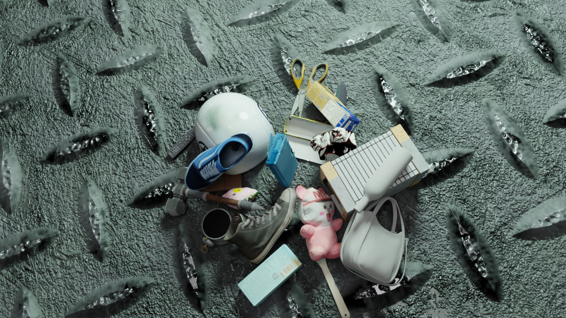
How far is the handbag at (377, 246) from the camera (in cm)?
108.5
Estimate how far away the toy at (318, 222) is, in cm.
112.0
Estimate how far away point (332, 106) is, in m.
1.18
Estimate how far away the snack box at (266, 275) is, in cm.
111.8
